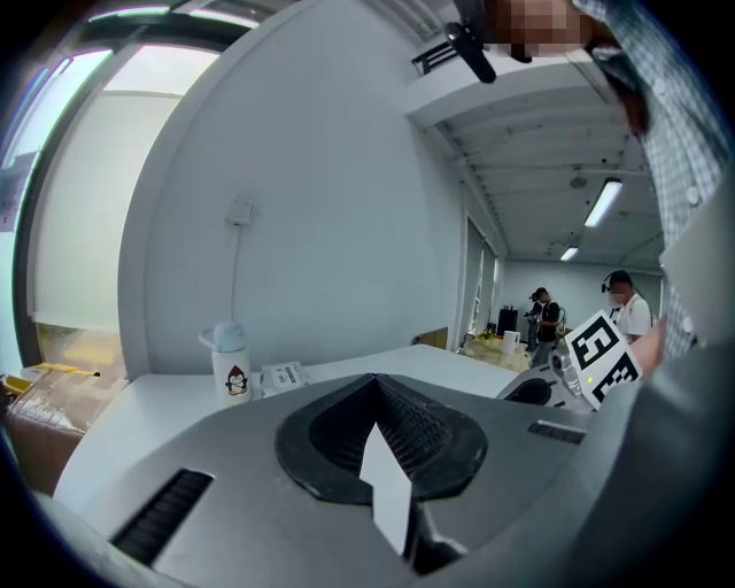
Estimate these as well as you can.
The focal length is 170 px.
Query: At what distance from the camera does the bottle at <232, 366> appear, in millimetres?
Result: 281
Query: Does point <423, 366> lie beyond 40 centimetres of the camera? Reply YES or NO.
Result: YES
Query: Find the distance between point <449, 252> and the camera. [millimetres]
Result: 1466
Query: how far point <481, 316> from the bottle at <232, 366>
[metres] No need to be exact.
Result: 4.11
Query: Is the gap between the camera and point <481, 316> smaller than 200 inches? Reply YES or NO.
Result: YES
